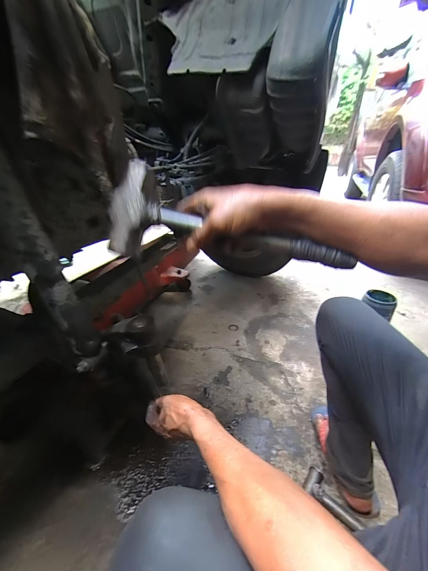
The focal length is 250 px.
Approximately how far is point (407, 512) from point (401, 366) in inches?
8.56

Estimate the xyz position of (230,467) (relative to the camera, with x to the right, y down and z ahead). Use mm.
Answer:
(19, 211, 293)

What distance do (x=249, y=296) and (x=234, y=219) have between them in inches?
44.85

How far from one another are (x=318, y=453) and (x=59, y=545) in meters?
0.662

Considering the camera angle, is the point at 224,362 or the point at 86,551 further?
the point at 224,362

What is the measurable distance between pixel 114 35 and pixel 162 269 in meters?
0.925

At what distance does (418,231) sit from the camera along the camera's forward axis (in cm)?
29.4

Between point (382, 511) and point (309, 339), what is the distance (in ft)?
1.954

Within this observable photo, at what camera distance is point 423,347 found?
1.057m

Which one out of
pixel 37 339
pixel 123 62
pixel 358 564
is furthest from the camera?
pixel 123 62

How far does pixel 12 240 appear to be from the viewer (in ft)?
1.164

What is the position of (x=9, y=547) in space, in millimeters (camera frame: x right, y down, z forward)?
(-447, 571, 549)

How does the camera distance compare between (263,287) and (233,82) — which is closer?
(233,82)

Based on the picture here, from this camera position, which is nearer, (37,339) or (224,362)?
(37,339)

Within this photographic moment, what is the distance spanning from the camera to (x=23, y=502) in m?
0.617

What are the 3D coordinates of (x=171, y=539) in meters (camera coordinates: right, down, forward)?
(-0.040, 0.236, 0.234)

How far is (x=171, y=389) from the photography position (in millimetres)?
896

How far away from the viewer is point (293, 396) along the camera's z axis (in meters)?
0.879

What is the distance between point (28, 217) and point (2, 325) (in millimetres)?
267

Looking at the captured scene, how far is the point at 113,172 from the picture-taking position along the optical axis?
567mm

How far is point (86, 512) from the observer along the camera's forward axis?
600mm

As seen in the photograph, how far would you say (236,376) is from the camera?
94.4 centimetres

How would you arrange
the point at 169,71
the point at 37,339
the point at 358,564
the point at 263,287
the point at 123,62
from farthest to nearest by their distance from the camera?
1. the point at 263,287
2. the point at 123,62
3. the point at 169,71
4. the point at 37,339
5. the point at 358,564
